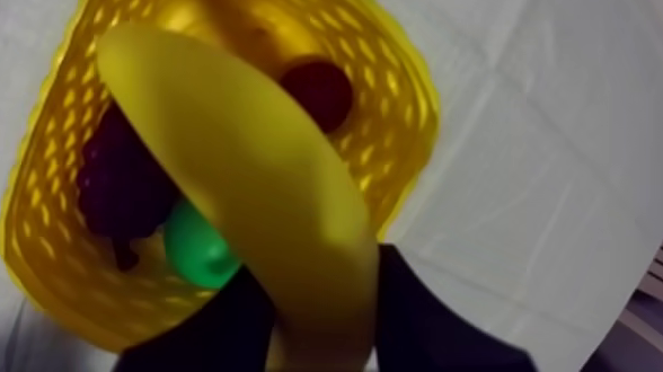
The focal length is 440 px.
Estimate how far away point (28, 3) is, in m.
0.212
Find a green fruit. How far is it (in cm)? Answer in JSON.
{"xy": [200, 248], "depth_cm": 23.6}
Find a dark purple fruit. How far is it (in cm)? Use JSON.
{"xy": [118, 185], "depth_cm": 21.6}
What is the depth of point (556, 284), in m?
0.442
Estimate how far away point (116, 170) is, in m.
0.214
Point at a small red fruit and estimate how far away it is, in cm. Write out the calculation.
Position in the image: (317, 90)
Opposite edges: (299, 64), (346, 115)
Size in pixels = sqrt((346 - 299)**2 + (115 - 64)**2) = 69 px
Physical size ~ 4.2 cm
Depth = focal length * physical size / size in pixels = 440 * 4.2 / 69 = 26.8 cm
